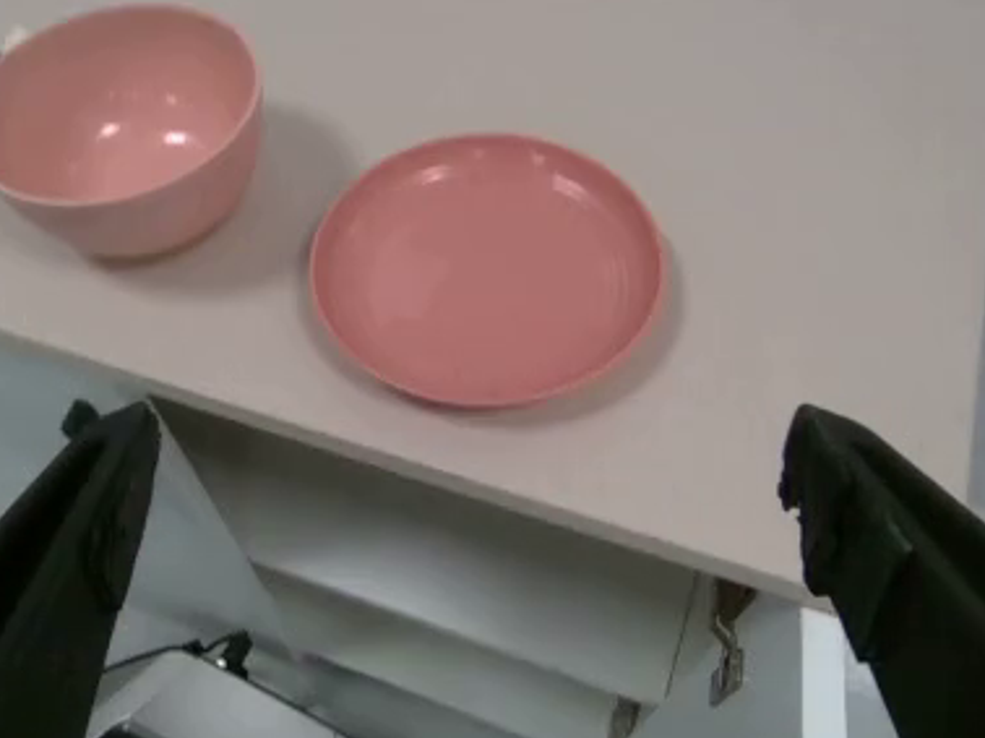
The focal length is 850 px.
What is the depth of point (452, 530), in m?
0.73
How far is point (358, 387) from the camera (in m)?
0.40
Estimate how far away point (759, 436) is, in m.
0.37
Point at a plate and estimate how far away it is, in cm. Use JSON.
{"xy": [488, 264], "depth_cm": 42.8}
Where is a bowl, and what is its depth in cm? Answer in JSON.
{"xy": [113, 116], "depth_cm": 46.0}
